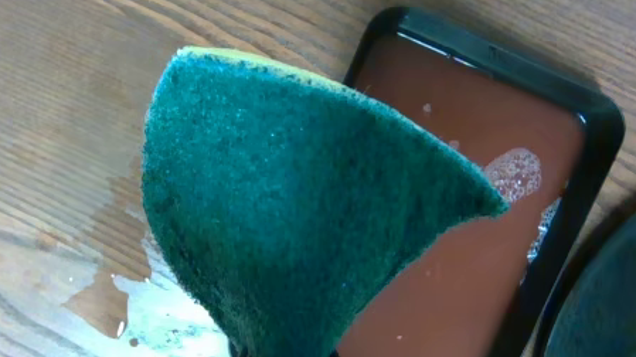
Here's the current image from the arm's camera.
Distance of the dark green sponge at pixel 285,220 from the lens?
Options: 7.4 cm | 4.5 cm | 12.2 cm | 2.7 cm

7.4 cm

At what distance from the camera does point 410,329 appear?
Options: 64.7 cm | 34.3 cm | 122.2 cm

34.3 cm

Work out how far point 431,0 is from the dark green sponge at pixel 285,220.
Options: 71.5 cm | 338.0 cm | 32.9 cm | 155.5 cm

32.9 cm

